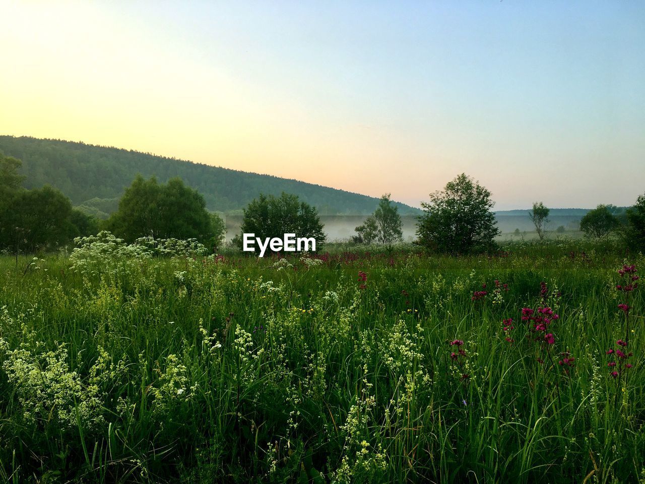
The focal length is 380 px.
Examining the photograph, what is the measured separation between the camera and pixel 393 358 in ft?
8.99

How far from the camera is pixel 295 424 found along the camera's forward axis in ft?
6.73

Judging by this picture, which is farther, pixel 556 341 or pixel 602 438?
pixel 556 341

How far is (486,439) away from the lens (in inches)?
84.0

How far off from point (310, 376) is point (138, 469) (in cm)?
118

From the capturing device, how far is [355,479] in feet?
5.41

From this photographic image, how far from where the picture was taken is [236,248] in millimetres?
29906

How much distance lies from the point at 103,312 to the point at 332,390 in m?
2.63

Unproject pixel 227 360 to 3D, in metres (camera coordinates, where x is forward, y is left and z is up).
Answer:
(2.90, 0.72, -0.90)

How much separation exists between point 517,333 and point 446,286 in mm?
1938

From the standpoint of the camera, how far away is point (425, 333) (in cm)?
361

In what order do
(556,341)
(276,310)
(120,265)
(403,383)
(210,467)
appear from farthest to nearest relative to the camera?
1. (120,265)
2. (276,310)
3. (556,341)
4. (403,383)
5. (210,467)

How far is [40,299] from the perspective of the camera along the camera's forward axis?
496cm

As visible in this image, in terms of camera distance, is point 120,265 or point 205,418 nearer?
point 205,418

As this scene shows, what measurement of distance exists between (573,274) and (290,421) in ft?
23.8

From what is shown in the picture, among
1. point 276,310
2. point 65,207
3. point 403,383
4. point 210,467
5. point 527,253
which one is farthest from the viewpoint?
point 65,207

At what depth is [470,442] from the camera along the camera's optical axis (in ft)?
6.64

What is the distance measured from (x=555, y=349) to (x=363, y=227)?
40594mm

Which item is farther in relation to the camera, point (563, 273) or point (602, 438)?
point (563, 273)

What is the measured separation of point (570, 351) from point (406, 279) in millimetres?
3780

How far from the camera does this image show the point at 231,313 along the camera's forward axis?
319cm

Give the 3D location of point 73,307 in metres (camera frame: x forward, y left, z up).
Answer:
(4.39, 2.86, -0.75)

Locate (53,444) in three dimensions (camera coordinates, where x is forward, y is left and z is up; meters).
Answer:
(2.14, 1.51, -1.13)
